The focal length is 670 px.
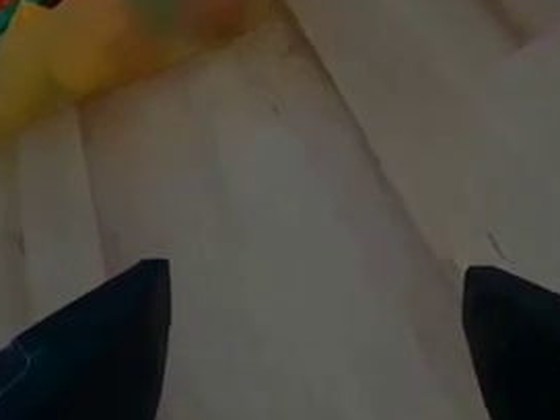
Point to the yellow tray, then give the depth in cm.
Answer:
(42, 33), 34.3 cm

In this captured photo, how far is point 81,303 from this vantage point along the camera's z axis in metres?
0.089

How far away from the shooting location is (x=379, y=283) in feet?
0.838

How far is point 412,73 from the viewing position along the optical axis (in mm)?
293

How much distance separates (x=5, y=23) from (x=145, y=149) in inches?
5.28

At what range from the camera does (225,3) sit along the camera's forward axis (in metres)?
0.335

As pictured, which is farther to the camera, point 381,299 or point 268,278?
point 268,278

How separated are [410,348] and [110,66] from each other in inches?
8.87

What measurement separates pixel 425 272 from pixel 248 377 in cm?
7.9

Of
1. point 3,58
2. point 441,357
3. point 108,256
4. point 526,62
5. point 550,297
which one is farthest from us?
point 3,58

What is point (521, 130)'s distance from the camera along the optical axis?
0.257 m

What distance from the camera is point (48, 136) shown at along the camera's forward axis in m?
0.391

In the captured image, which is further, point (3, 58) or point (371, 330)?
point (3, 58)

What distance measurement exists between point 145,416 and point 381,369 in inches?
6.24

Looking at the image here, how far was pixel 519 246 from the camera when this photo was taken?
0.782 feet

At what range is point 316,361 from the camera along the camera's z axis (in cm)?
25.3

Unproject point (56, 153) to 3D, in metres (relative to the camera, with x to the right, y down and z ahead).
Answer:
(-0.129, -0.033, 0.381)

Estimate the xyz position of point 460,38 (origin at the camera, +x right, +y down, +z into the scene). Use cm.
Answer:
(7.8, -7.5, 29.0)
